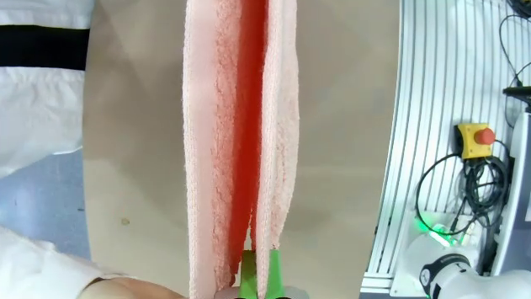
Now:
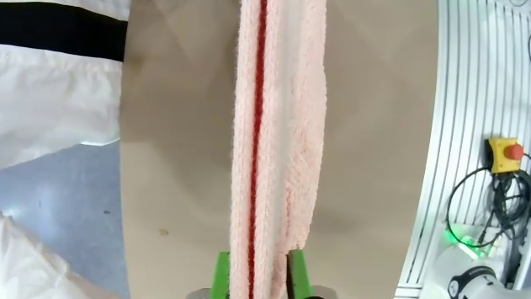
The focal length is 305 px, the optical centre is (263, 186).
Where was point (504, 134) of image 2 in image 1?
[474, 120]
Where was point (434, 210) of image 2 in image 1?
[402, 197]
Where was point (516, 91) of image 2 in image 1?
[486, 77]
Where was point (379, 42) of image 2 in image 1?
[337, 25]
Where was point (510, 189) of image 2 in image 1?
[482, 176]
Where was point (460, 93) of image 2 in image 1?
[427, 79]
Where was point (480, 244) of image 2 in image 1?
[452, 232]
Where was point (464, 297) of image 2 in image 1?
[436, 286]
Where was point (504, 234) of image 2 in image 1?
[477, 222]
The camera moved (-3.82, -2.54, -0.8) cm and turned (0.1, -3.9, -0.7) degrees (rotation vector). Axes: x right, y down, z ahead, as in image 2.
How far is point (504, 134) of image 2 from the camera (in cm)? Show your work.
In image 1: (474, 120)
Lens distortion: too large to triangulate
Estimated depth ≈ 59.0 cm
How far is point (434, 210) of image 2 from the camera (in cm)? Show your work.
In image 1: (402, 197)
Lens distortion: too large to triangulate
Estimated depth ≈ 66.1 cm
